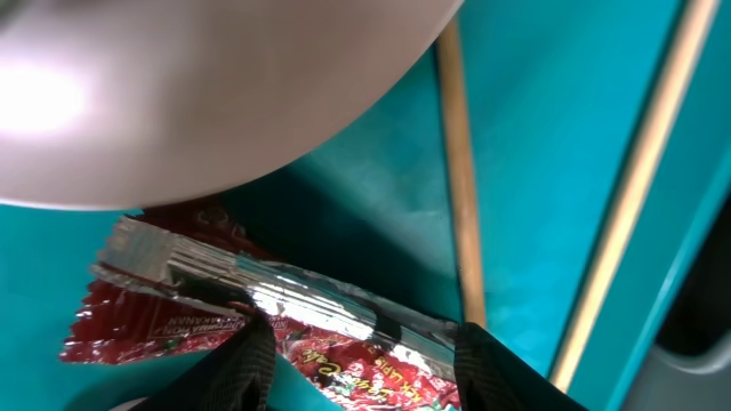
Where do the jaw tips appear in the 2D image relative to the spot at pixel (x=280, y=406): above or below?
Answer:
Above.
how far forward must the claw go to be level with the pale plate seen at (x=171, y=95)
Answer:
About 17 millimeters.
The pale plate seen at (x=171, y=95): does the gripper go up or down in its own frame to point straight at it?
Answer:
Up.
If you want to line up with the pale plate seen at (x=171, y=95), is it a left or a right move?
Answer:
Left.
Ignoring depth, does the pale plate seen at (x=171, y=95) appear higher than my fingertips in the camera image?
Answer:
Yes.
